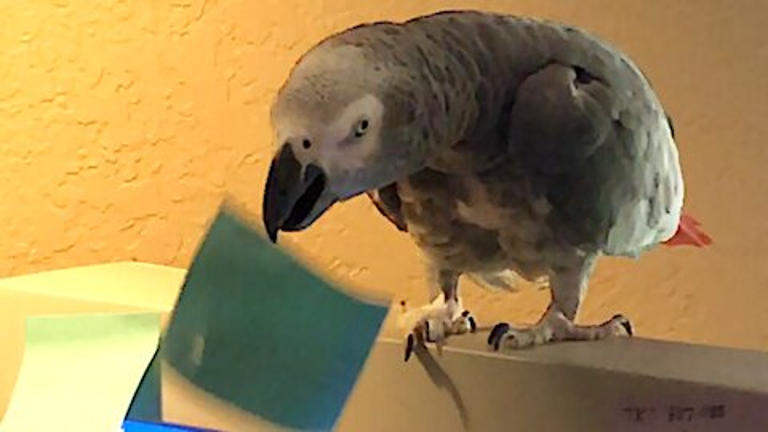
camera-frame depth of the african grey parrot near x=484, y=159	888 mm
